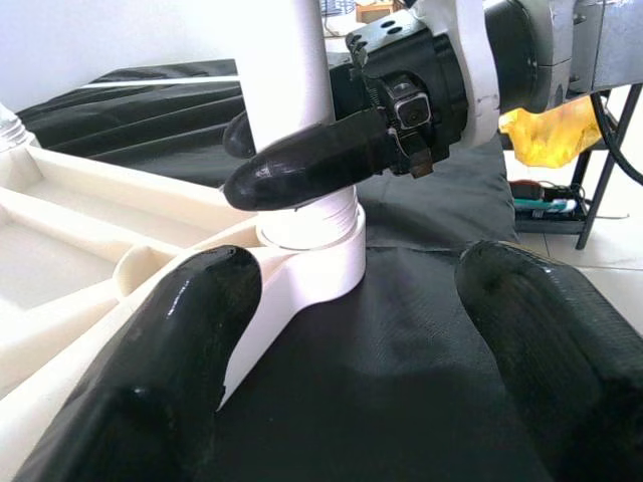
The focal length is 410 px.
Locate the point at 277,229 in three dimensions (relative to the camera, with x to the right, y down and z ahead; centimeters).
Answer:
(-2.3, -0.5, 19.3)

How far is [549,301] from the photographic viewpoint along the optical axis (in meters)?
0.07

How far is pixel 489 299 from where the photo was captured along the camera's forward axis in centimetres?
8.6

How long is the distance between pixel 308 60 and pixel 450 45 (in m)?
0.05

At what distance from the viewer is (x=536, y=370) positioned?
0.07 metres

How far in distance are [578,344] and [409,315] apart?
0.14m

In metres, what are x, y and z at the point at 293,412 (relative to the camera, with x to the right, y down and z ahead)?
(-0.013, 0.072, 0.171)

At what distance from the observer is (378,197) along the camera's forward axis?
296mm

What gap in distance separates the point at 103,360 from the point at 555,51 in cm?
16.5

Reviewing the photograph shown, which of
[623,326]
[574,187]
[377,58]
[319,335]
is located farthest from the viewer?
[574,187]

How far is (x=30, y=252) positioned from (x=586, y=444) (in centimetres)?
30.8

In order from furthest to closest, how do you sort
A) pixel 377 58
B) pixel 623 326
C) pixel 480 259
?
1. pixel 377 58
2. pixel 480 259
3. pixel 623 326

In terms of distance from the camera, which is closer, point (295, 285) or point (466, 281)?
point (466, 281)

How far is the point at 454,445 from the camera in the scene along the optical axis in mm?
152

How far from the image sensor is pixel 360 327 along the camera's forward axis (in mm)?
203

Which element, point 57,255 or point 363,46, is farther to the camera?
point 57,255

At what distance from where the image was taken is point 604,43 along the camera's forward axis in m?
0.14

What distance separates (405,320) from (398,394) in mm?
40

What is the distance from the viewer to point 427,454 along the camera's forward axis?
5.94 inches

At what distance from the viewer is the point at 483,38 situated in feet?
0.45

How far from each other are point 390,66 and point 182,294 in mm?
115

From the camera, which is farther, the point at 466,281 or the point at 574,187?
the point at 574,187

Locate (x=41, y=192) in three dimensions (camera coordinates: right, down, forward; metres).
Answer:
(-0.233, -0.038, 0.335)
